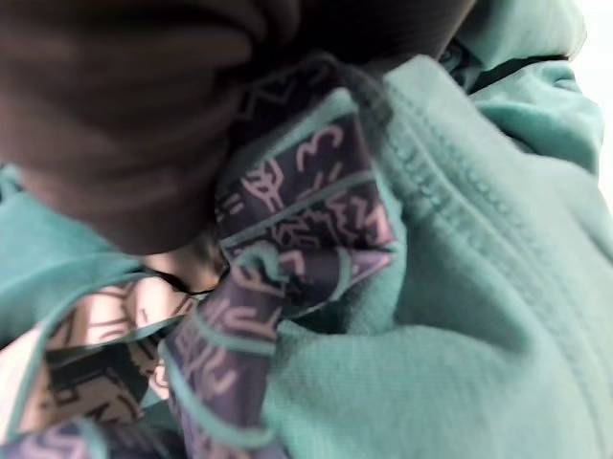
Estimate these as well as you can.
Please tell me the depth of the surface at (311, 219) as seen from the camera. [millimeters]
around 61 millimeters
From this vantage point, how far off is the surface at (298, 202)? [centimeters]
around 6.0 centimeters
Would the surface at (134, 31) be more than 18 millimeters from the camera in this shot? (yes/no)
yes
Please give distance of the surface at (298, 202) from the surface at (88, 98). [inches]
around 1.5 inches
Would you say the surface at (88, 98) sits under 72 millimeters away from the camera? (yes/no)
yes
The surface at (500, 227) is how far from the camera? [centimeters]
around 6.3 centimeters
